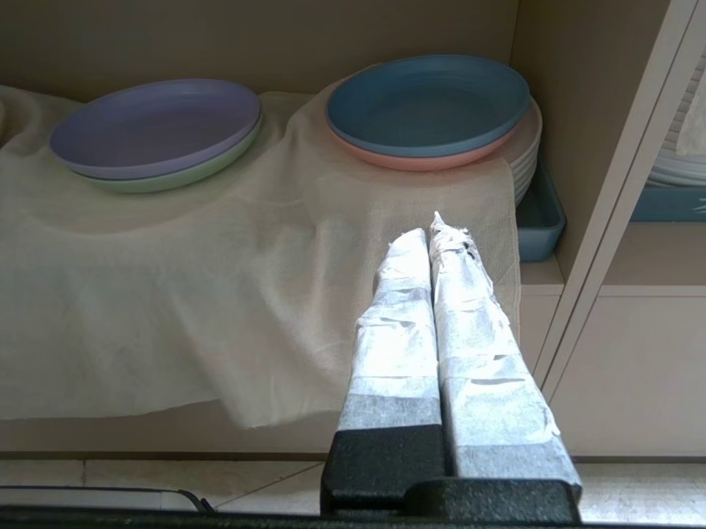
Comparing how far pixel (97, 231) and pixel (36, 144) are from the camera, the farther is pixel (36, 144).
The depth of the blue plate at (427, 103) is 50.1 cm.
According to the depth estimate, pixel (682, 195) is 45.1 cm from the camera.
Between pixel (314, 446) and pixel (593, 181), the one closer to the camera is pixel (593, 181).
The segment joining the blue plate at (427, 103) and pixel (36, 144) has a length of 40.7 cm.
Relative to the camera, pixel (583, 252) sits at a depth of 38.6 cm.
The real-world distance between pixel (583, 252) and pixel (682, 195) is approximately 16.4 cm.
